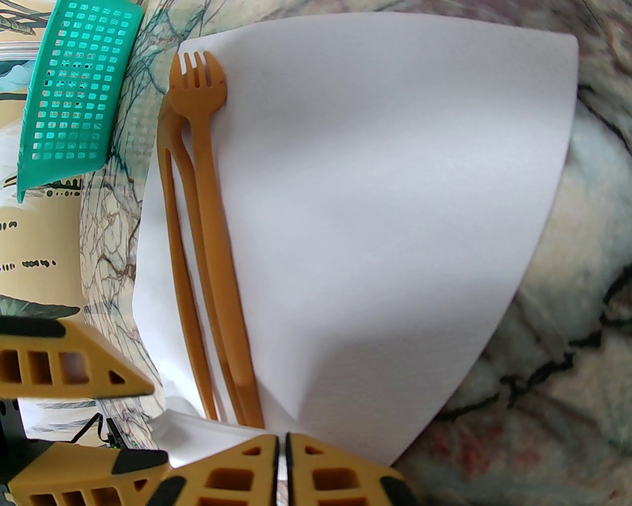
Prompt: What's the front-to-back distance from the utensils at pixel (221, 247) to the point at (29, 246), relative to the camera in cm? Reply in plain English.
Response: The depth gap between the utensils at pixel (221, 247) and the farther point at (29, 246) is 40.5 cm.

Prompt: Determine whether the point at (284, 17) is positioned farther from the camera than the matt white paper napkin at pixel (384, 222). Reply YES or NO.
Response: YES

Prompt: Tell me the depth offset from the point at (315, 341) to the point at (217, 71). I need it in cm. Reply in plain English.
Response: The difference in camera distance, the point at (217, 71) minus the point at (315, 341), is 3.0 cm.

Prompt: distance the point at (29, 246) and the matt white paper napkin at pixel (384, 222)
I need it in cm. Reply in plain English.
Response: A string stretched from the point at (29, 246) to the matt white paper napkin at pixel (384, 222) would measure 70.9 cm.

